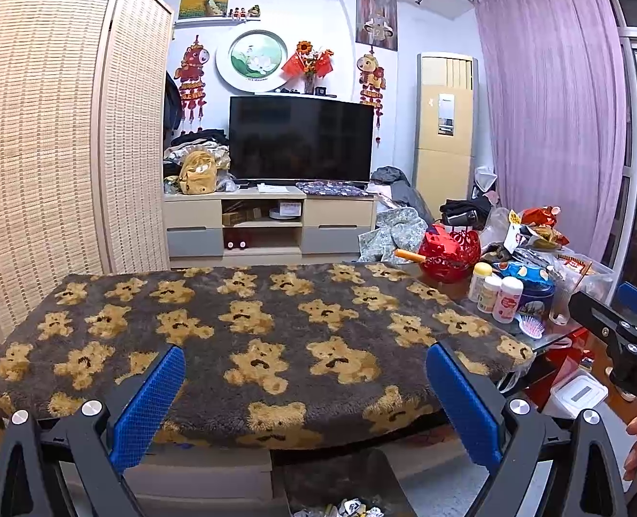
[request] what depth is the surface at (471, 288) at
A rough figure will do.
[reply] roughly 72cm
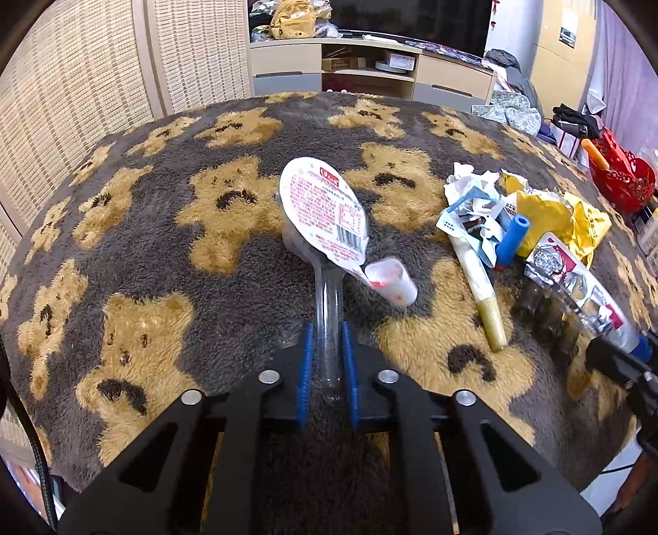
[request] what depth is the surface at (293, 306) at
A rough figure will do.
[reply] roughly 13cm
